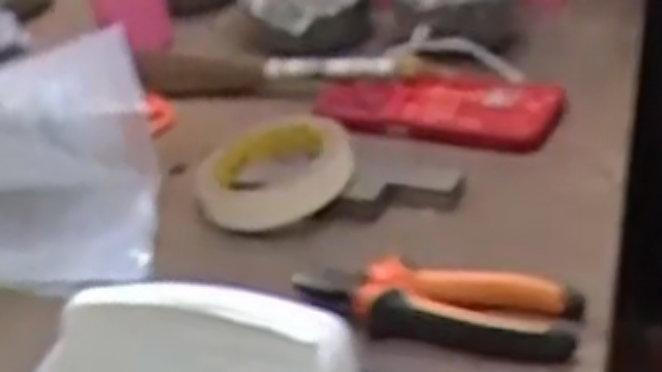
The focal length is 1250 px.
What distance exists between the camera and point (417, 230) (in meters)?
0.790

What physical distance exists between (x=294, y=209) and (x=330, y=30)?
36.8 centimetres

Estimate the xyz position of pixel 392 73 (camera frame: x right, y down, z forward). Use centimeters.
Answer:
(4.5, -8.3, 92.8)

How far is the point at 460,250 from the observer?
0.798 m

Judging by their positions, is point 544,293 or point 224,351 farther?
point 544,293

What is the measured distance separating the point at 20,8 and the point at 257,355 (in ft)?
2.237

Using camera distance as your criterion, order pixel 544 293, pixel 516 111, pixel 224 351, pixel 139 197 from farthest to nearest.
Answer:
pixel 516 111
pixel 139 197
pixel 544 293
pixel 224 351

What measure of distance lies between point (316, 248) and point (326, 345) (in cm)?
26.1

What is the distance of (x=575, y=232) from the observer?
79.8 cm

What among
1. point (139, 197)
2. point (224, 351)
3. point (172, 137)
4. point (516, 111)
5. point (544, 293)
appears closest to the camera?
point (224, 351)

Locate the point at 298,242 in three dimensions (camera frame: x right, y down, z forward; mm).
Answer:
(-20, 35, 784)

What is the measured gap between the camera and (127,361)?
60.8 centimetres

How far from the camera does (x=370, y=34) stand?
114.1cm

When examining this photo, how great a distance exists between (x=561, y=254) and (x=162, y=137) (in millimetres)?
329

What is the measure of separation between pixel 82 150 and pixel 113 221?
0.188 ft

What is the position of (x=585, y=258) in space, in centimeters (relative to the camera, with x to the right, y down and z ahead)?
(16.0, 4.6, 79.9)

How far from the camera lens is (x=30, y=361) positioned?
75.6 cm

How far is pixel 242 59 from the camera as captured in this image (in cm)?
95.8

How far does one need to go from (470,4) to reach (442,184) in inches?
9.69

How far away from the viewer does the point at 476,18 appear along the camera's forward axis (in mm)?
1025

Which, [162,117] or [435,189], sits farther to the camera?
[162,117]

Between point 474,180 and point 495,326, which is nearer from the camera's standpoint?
point 495,326

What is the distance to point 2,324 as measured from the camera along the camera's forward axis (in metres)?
0.753
